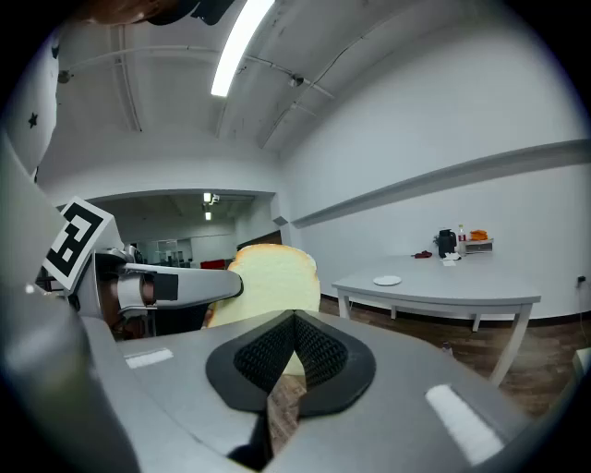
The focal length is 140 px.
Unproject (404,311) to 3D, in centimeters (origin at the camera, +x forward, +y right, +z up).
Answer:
(122.3, 120.3, -83.4)

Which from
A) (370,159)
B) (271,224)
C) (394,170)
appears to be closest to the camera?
(394,170)

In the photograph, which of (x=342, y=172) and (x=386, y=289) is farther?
(x=342, y=172)

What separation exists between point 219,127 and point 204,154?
513 millimetres

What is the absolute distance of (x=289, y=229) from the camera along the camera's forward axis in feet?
8.31

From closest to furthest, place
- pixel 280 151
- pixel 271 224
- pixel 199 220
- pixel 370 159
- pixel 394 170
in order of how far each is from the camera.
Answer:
pixel 394 170 → pixel 370 159 → pixel 280 151 → pixel 271 224 → pixel 199 220

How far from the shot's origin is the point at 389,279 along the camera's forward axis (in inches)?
26.29

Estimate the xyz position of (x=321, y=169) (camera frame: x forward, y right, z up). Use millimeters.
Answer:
(1809, 352, 942)

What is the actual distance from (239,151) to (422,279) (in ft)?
9.61

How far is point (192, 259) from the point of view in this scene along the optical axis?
16.449ft

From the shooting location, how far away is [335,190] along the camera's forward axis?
1.67 m

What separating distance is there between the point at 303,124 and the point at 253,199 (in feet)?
8.89

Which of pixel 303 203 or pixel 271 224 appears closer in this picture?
pixel 303 203

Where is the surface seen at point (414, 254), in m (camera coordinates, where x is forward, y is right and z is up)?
(1.117, 1.145, -0.167)

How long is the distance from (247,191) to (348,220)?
1.73 m

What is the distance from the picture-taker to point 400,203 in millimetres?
1191

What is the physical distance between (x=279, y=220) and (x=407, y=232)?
205.1cm

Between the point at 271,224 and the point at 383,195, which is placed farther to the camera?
the point at 271,224

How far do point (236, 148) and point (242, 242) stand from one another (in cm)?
403.3

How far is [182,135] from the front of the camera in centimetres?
162.5

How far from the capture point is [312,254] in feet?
7.68

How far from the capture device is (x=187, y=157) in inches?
67.30

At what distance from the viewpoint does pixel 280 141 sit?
7.732 feet
